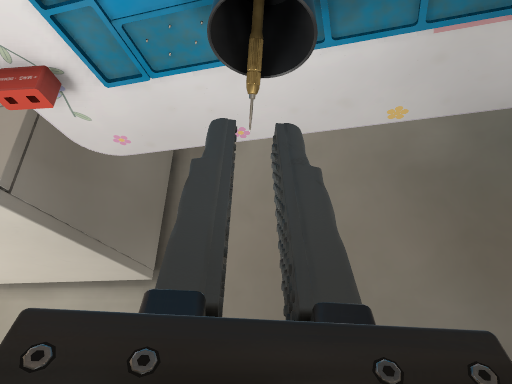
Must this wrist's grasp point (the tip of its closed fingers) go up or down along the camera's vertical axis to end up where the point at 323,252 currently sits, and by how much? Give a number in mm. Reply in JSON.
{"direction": "down", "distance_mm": 39}

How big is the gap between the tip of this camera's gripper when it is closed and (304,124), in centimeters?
28.3

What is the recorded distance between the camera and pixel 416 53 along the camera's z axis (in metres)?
0.338

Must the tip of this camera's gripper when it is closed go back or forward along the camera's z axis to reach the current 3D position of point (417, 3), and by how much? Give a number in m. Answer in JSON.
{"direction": "forward", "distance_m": 0.126}

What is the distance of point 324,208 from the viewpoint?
110 mm

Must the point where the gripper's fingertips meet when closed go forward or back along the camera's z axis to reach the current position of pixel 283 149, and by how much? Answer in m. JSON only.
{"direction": "back", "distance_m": 0.025}

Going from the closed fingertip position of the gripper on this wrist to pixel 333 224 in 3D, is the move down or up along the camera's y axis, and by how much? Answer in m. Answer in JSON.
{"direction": "down", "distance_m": 0.033}

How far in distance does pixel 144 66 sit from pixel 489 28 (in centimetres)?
30.5

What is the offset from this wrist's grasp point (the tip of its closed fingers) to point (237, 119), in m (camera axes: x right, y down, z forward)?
(-0.021, -0.060, 0.268)

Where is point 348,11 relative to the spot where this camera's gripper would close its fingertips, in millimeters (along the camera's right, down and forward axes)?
(75, -121, 135)

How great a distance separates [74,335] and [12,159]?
22.39 inches

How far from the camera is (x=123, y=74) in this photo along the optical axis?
37.4 cm

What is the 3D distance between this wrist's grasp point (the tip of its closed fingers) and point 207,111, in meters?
0.271

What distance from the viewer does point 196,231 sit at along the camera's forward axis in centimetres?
9.6

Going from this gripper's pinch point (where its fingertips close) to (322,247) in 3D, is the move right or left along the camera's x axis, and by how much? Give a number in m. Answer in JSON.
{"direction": "right", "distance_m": 0.018}

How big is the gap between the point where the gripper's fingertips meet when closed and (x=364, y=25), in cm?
20.7

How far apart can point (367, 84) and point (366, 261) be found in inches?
18.39

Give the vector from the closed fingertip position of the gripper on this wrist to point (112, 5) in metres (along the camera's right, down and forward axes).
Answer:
(-0.115, -0.127, 0.136)

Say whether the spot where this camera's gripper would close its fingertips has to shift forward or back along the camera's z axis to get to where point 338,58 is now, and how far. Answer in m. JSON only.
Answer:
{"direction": "forward", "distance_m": 0.180}

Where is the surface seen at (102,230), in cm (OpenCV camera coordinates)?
(-28.6, 7.2, 69.8)
